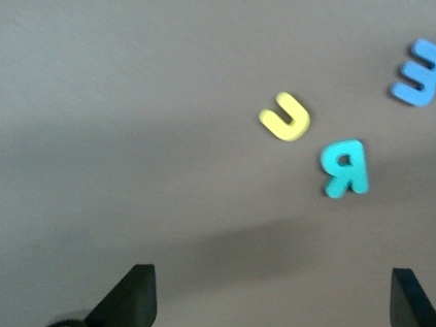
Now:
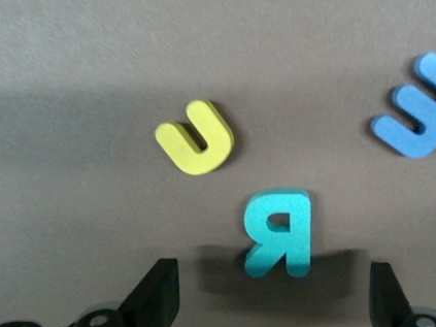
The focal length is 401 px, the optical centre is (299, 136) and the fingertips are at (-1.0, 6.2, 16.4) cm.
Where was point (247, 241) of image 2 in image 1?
[326, 176]
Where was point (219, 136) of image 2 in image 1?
[299, 113]
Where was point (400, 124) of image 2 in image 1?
[408, 86]
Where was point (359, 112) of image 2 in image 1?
[381, 83]
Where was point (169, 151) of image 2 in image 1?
[270, 127]
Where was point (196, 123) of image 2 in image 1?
[283, 106]
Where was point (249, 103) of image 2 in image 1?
[313, 89]
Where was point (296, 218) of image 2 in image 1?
[354, 156]
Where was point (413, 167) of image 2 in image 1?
[421, 112]
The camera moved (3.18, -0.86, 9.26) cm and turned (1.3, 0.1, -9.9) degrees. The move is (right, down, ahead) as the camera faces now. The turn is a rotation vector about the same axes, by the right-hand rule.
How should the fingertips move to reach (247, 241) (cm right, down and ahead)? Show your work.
Match in image 1: (326, 176)
Lens distortion: small
Without the rotation = (326, 176) rotated by (-1.3, -0.1, 9.9) degrees = (317, 189)
Parallax in x = 317 - 247 = 70 px
Pixels from centre = 317 - 299 = 18 px
Depth = (focal length × move right - pixels from centre × move ahead) / parallax = (401 × 3.18 - 18 × 9.26) / 70 = (1275.18 - 166.68) / 70 = 1108.5 / 70 = 15.8 cm
Right of the camera = (x - centre x) × depth / focal length = (247 - 299) × 15.8 / 401 = -2.0 cm
Down from the camera = (y - centre y) × depth / focal length = (241 - 136) × 15.8 / 401 = 4.1 cm
From the fingertips = (right, down, depth) - fingertips = (-2.0, 4.1, 15.8) - (-1.0, 6.2, 16.4) = (-1.0, -2.1, -0.6) cm
Would closing now pinch that exact spot? no
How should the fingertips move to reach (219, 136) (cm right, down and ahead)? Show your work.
Match in image 1: (299, 113)
Lens distortion: small
Without the rotation = (299, 113) rotated by (-1.3, -0.1, 9.9) degrees = (301, 122)
Parallax in x = 301 - 219 = 82 px
Pixels from centre = 301 - 299 = 2 px
Depth = (focal length × move right - pixels from centre × move ahead) / parallax = (401 × 3.18 - 2 × 9.26) / 82 = (1275.18 - 18.52) / 82 = 1256.66 / 82 = 15.3 cm
Right of the camera = (x - centre x) × depth / focal length = (219 - 299) × 15.3 / 401 = -3.1 cm
Down from the camera = (y - centre y) × depth / focal length = (136 - 136) × 15.3 / 401 = 0.0 cm
From the fingertips = (right, down, depth) - fingertips = (-3.1, 0.0, 15.3) - (-1.0, 6.2, 16.4) = (-2.1, -6.2, -1.1) cm
Would closing now pinch that exact spot? no
